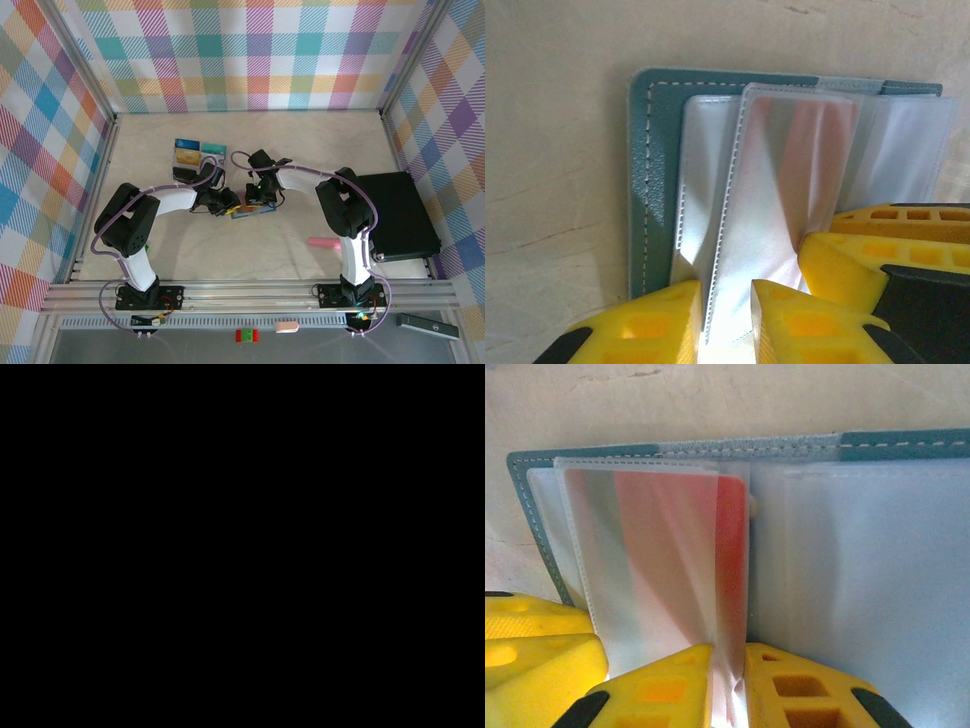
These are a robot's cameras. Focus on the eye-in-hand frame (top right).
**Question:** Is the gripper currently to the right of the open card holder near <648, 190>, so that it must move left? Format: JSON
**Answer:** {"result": true}

